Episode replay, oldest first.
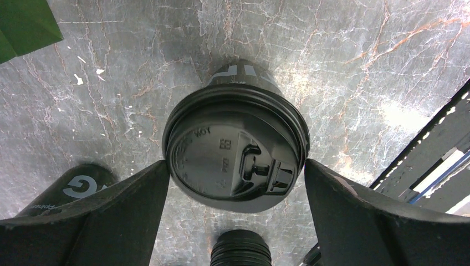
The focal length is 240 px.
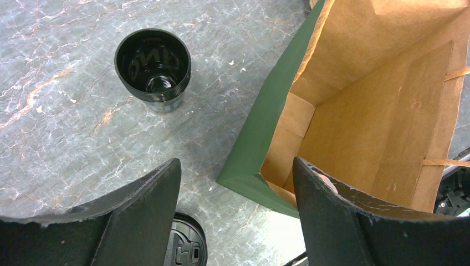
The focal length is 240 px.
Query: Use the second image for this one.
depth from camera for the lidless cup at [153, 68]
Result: 36.4 centimeters or so.
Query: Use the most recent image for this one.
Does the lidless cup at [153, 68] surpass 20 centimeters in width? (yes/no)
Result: No
